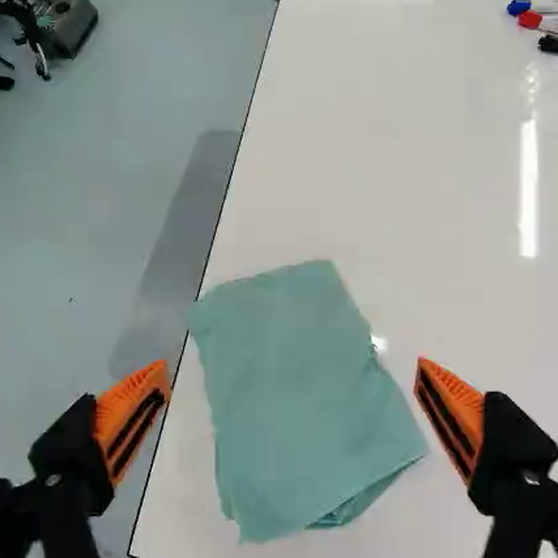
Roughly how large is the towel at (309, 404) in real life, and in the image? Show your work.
True span ≈ 23.7 cm
Opposite edges: (281, 266), (334, 526)
Apparent span = √((334 - 281)² + (526 - 266)²) = 265 px
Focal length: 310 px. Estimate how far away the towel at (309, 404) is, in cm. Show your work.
Depth = focal length · true span / apparent span = 310 · 23.7 / 265 = 27.7 cm
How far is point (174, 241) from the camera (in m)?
1.276
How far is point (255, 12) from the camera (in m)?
1.673
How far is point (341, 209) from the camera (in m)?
0.357
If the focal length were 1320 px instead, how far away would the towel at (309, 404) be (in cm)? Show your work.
Depth = focal length · true span / apparent span = 1320 · 23.7 / 265 = 118.1 cm
